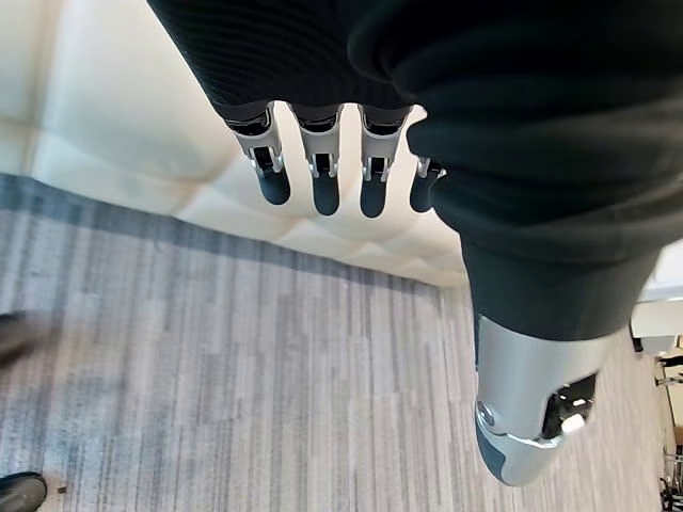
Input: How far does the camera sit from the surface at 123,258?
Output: 56.6 cm
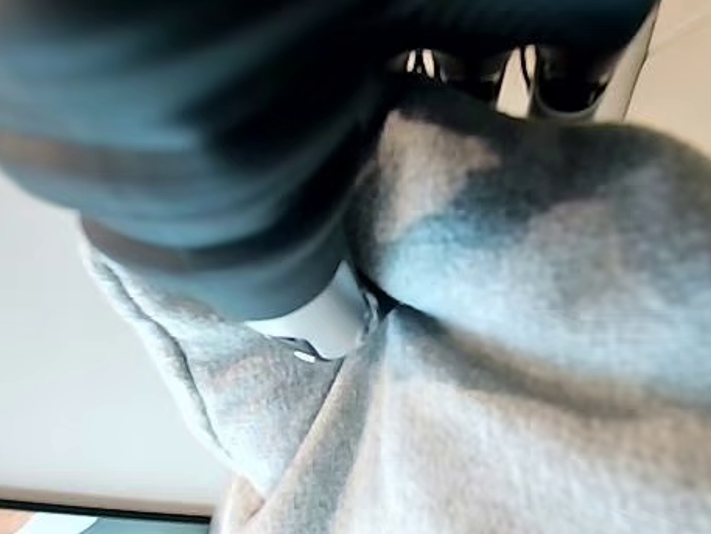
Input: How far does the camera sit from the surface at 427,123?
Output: 9.4 cm
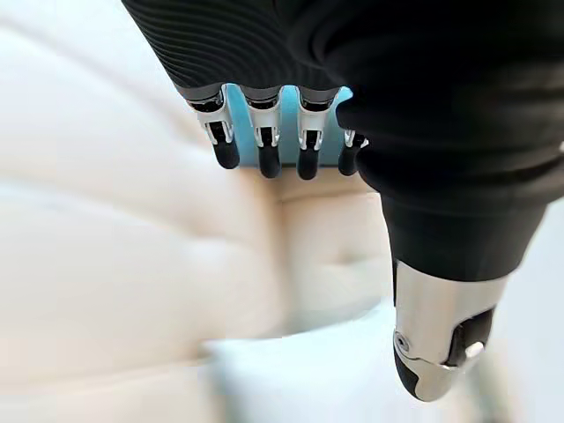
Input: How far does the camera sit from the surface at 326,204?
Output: 81.4 cm
